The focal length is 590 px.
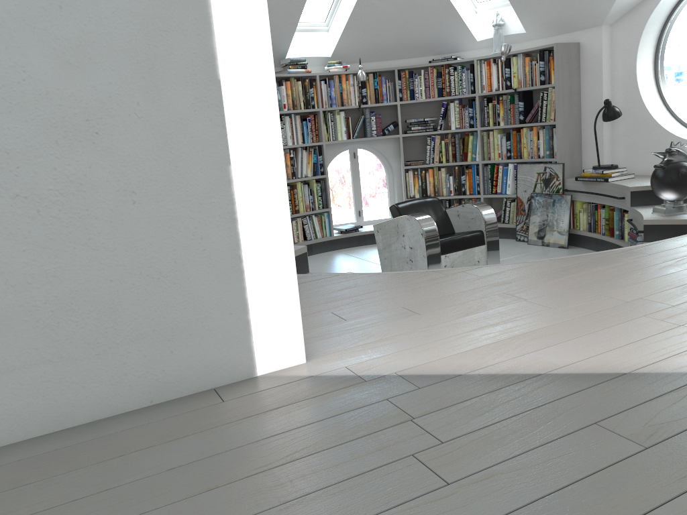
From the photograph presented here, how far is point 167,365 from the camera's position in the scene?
1657 mm

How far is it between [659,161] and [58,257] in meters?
5.64

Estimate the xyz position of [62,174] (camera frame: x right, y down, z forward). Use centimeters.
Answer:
(-70, -16, 148)

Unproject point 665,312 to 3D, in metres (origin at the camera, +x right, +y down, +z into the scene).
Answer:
(1.09, 0.24, 2.00)

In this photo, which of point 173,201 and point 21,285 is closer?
point 21,285

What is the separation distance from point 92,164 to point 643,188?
15.8ft

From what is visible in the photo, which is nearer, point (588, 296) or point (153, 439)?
point (153, 439)

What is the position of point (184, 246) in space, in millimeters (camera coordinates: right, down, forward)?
(-439, 19, 1638)

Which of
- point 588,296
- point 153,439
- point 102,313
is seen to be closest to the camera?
point 153,439

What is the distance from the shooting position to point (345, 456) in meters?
1.30

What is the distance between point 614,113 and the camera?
5629 millimetres

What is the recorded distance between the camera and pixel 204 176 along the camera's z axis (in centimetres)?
164

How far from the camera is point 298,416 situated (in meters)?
1.51

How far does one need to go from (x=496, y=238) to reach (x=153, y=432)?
4.13 m

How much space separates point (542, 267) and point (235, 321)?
1576 mm

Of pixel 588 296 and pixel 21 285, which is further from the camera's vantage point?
pixel 588 296

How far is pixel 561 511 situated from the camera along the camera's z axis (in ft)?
3.47

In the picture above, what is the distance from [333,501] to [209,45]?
1.18m

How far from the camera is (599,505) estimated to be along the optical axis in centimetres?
106

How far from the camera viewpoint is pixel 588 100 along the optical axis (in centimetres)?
611

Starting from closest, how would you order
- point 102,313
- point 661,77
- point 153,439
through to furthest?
1. point 153,439
2. point 102,313
3. point 661,77

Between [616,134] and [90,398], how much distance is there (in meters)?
5.82

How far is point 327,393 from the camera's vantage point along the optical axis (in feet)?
5.33
